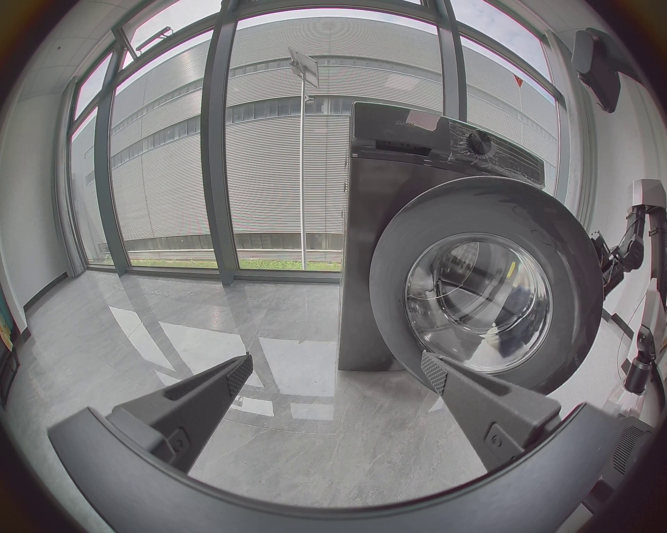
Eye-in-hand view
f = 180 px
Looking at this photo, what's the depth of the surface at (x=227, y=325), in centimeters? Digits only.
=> 84.9
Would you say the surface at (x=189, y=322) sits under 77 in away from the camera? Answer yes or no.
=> Yes
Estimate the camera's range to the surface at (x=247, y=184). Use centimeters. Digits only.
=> 106.3
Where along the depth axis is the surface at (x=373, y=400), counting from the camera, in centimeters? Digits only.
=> 54.3
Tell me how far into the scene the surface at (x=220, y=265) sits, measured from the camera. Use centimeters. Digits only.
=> 113.4
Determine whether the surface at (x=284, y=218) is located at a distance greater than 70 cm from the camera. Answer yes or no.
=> Yes
